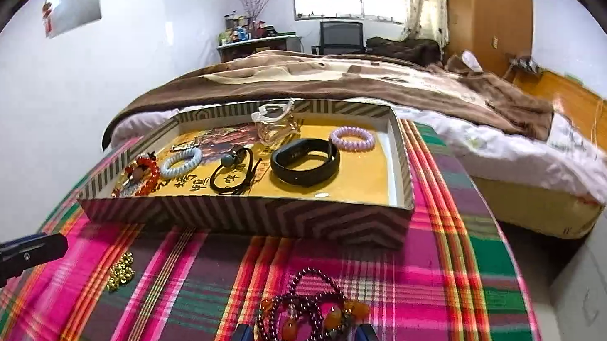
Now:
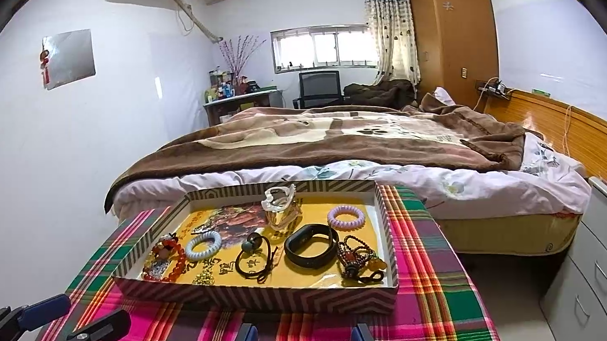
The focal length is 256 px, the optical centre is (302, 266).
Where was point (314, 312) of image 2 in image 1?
[296, 236]
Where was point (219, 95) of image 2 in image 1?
[234, 38]
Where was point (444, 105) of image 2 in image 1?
[471, 70]
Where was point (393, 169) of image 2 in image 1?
[412, 112]
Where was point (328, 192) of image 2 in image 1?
[335, 115]
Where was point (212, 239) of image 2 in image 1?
[191, 156]
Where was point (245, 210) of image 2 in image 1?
[236, 130]
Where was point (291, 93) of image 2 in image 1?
[310, 40]
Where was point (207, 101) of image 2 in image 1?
[221, 44]
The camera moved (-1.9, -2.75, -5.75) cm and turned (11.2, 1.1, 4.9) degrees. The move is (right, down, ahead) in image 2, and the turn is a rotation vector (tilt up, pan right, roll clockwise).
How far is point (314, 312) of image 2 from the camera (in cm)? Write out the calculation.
Same point in image 1: (296, 236)
Lens distortion: small
With the camera's turn undone = (296, 236) rotated by (-11.2, -1.1, -4.9) degrees = (291, 287)
Shift in y = 287 − 312 = -25 px
Pixels from centre = 287 − 266 = 21 px
Depth = (focal length × move down − pixels from centre × move ahead) ÷ shift = (256 × (-2.75) − 21 × (-5.75)) ÷ (-25) = (-704 − (-120.75)) ÷ (-25) = -583.25 ÷ (-25) = 23.3 cm
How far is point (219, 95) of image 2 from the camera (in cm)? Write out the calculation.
Same point in image 1: (234, 38)
Lens distortion: too large to triangulate
Depth by eye ≈ 215.0 cm
